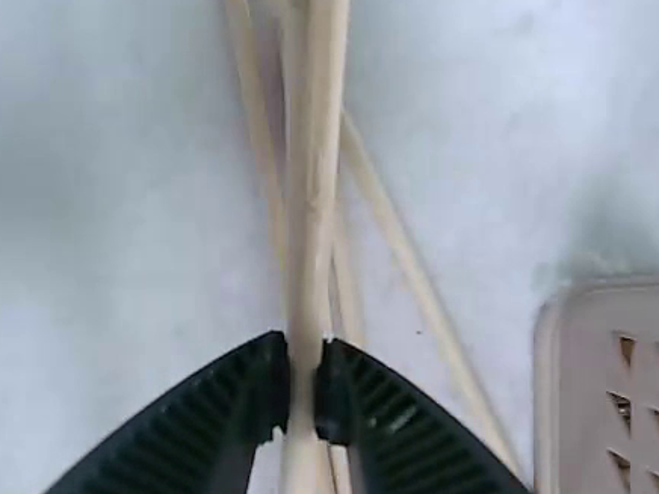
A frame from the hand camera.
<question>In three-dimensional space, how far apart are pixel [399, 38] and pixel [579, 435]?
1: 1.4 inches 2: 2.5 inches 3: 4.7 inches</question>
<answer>3</answer>
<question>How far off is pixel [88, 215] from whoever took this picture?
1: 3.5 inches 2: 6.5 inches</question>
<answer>2</answer>
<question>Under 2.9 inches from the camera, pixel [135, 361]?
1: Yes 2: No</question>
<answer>2</answer>
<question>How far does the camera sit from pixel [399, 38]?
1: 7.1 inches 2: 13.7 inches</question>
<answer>1</answer>
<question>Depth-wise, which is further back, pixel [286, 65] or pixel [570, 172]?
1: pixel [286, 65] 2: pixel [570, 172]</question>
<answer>2</answer>
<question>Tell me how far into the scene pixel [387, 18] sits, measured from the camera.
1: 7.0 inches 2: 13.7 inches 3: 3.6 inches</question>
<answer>1</answer>
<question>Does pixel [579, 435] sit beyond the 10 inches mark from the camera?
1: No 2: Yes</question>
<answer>1</answer>
